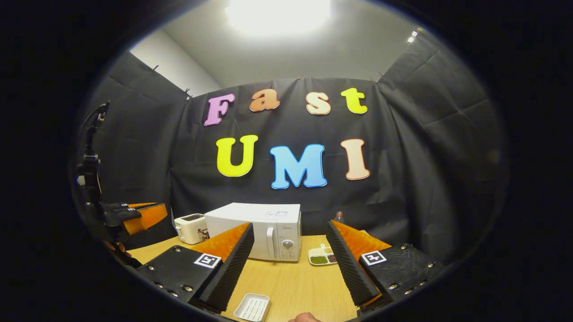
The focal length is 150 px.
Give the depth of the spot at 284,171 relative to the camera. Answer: Approx. 86.8 centimeters.
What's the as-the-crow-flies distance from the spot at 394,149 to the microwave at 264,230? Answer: Approx. 93.1 centimeters.
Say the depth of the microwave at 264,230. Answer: Approx. 46.0 centimeters.
